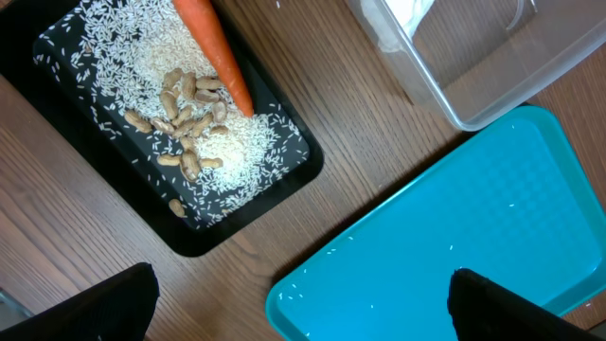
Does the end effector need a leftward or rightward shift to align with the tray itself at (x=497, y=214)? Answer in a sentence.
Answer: To bring the tool in line with the tray itself at (x=497, y=214), nudge it right.
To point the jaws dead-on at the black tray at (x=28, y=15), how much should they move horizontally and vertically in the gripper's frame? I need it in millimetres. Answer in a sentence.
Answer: It's 245 millimetres to the left and 77 millimetres up in the gripper's frame.
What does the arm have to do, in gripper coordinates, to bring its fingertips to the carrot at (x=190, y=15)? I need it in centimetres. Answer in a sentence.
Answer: Shift 10.0 centimetres to the left, 7.7 centimetres up and 23.3 centimetres forward.
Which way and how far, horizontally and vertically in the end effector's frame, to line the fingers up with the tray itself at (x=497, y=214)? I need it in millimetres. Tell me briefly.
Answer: Shift 246 millimetres to the right and 147 millimetres down.
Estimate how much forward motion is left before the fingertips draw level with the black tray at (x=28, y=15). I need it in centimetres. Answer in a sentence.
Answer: In the gripper's forward direction, the gap from the tips to the black tray at (x=28, y=15) measures 23.4 centimetres.
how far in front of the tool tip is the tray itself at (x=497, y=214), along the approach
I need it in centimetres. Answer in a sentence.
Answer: For the fingertips to be even with the tray itself at (x=497, y=214), the arm must advance 25.3 centimetres.
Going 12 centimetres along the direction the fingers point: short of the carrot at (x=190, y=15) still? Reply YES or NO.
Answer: YES
